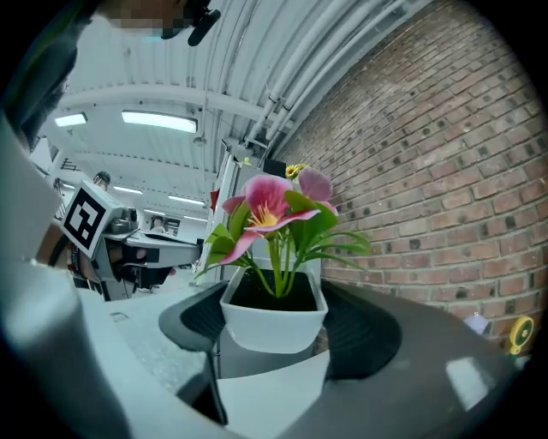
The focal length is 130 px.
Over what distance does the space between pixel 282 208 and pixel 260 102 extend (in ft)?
6.44

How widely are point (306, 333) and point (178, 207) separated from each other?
246.69 inches

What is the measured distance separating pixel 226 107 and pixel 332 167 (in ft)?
4.84

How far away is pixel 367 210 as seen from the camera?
1.732 ft

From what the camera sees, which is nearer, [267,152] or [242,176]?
[242,176]

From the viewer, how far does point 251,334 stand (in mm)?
79

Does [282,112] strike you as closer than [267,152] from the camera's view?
Yes

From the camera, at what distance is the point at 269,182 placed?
10.0 centimetres

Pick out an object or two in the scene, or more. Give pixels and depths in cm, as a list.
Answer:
- pot (274, 320): 7.5 cm
- flowers (271, 206): 9.9 cm

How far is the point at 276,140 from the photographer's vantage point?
1759mm

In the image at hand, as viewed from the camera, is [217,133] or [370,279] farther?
[217,133]

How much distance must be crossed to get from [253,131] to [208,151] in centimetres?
127.9

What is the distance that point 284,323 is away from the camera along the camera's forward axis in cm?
7.5

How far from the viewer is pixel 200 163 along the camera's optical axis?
2.55m

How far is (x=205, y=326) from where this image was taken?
0.06m

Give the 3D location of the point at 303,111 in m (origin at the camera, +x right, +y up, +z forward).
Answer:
(0.337, 1.210, 1.216)

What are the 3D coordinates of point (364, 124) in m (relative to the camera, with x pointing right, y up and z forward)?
(0.524, 0.541, 0.564)

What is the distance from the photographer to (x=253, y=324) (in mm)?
77
